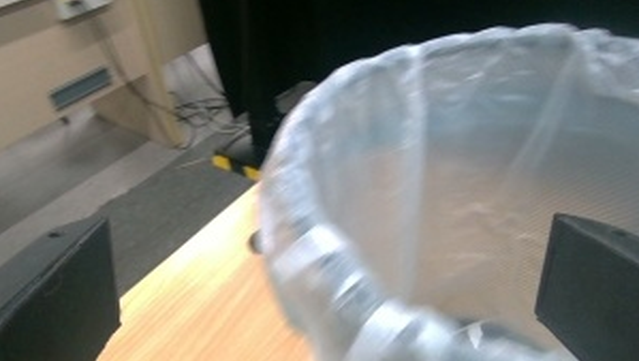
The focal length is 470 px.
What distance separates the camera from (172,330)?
0.449m

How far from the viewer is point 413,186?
1.059 feet

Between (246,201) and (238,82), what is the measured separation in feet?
3.568

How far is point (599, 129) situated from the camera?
0.935 feet

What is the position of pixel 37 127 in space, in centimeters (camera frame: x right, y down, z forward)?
(-86.8, -16.5, 136.0)

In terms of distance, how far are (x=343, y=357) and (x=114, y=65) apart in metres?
1.576

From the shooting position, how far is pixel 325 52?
1.638 metres

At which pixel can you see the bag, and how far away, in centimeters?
[486,165], 32.7 centimeters

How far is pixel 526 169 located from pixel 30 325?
0.316 meters

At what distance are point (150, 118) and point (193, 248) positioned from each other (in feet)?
4.539

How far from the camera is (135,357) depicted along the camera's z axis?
16.73 inches

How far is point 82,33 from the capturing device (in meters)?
1.367

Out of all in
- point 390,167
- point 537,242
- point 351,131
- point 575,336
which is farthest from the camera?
point 537,242

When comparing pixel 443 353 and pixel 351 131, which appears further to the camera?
pixel 351 131

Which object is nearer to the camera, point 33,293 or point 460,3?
point 33,293

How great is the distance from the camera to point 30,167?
69.26 inches

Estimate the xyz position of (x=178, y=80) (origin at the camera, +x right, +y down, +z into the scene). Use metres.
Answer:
(-0.616, -0.435, 1.995)

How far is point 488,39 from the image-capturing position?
283mm
